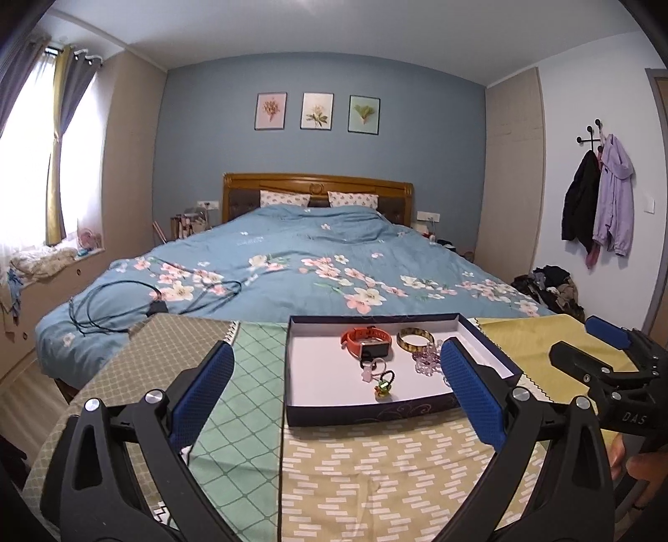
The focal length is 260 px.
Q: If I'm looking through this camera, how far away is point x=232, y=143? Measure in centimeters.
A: ~214.8 centimeters.
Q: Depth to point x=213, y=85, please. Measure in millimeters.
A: ~1932 millimeters.
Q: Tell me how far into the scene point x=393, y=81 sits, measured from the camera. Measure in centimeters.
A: ~203.0 centimeters.
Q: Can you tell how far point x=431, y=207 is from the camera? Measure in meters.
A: ~2.424 meters.
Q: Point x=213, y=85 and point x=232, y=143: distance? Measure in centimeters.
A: ~75.9 centimeters.
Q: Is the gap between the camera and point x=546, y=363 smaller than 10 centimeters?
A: No.
